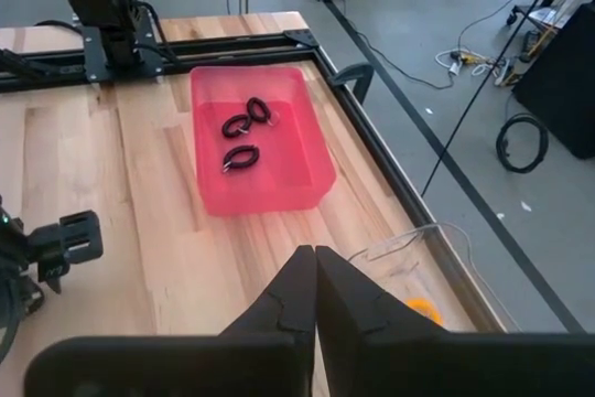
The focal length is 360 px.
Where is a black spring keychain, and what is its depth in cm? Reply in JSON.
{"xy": [231, 164], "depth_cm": 55.4}
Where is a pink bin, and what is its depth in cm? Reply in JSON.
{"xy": [304, 170], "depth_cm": 57.7}
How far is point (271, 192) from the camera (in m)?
0.48
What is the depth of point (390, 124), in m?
1.95
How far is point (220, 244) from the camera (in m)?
0.48
